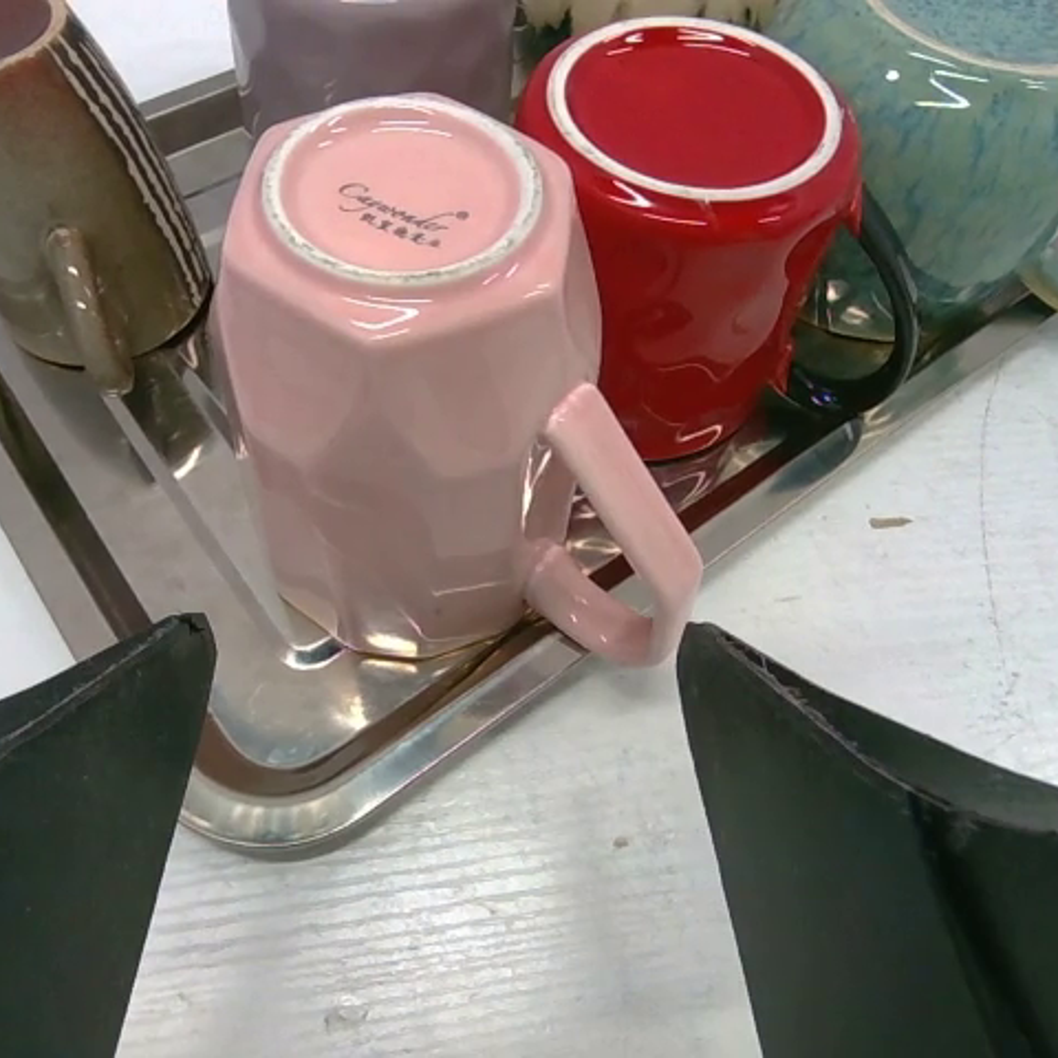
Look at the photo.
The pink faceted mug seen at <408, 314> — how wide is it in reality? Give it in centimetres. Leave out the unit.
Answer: 6.9
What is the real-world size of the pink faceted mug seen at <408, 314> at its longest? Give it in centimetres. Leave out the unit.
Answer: 12.2
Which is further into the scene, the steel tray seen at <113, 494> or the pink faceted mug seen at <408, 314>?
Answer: steel tray
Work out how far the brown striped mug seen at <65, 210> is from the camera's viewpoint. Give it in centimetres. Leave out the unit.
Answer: 22.2
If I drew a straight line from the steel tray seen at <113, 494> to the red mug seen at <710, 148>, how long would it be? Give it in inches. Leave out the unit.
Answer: 7.0
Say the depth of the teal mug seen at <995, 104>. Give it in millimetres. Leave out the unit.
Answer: 216
